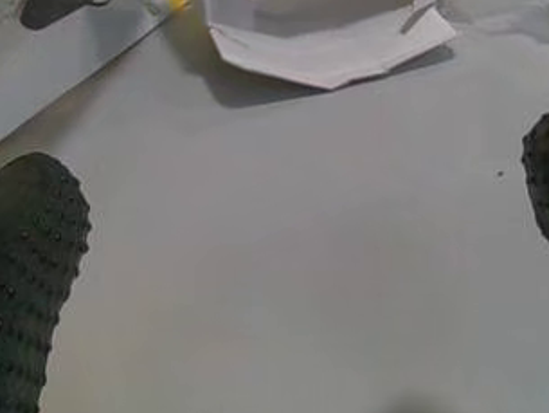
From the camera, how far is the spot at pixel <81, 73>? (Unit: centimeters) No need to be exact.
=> The spot at pixel <81, 73> sits about 27 cm away.
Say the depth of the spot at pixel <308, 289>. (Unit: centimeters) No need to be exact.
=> Somewhere near 18 cm.
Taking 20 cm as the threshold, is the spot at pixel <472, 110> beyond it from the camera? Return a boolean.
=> True
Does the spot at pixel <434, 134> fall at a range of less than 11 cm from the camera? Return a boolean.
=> False
